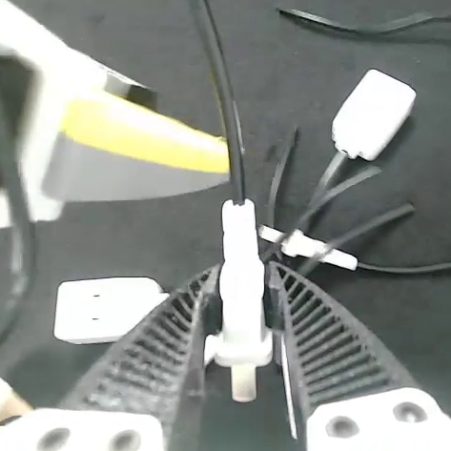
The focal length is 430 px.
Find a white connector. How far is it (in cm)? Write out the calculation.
Position in the image: (373, 112)
Opposite edges: (345, 152), (396, 80)
Span in pixels = sqrt((396 - 345)^2 + (152 - 80)^2) = 88 px
Physical span: about 5.4 cm
Distance = focal length * physical span / span in pixels = 430 * 5.4 / 88 = 26.4 cm
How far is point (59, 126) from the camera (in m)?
0.102
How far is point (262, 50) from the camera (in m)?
0.310
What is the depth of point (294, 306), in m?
0.112
